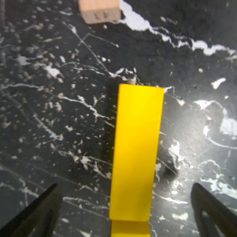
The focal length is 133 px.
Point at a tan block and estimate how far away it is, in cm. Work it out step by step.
Pixel: (100, 12)
Edges: (79, 12), (121, 12)
Span in the image = 121 - 79 = 42 px
Physical span ~ 2.6 cm
Distance from the camera = focal length * physical span / span in the image = 133 * 2.6 / 42 = 8.2 cm
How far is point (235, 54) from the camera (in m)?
0.101
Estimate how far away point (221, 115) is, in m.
0.106
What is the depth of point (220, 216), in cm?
7.0
